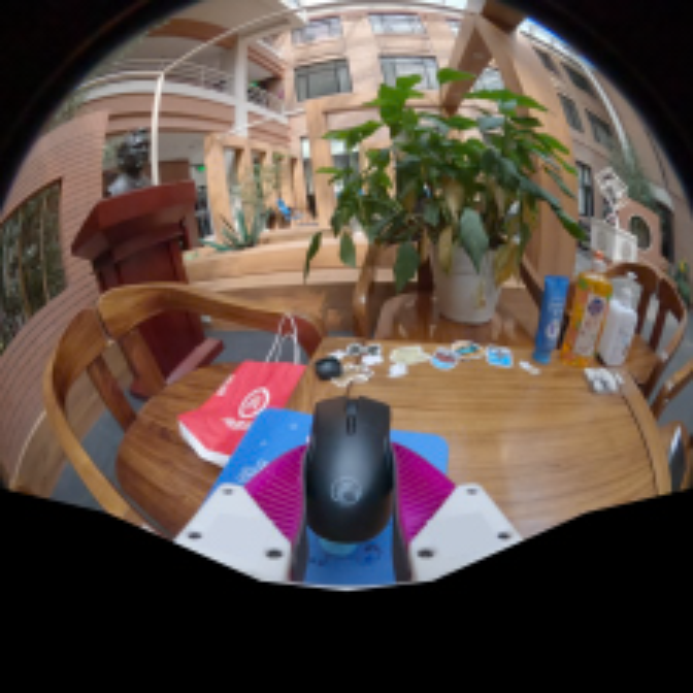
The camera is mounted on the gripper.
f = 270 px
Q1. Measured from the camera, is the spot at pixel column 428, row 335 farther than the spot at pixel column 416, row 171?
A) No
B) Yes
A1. B) Yes

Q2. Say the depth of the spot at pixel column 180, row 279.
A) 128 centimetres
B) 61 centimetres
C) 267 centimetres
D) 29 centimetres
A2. A) 128 centimetres

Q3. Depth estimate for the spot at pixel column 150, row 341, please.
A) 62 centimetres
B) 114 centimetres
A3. B) 114 centimetres

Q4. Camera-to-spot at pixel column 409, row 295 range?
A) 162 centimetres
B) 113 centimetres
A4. B) 113 centimetres

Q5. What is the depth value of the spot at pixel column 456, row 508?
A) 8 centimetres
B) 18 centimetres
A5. A) 8 centimetres

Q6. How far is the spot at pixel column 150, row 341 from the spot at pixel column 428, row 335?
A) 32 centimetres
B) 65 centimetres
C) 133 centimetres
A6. C) 133 centimetres

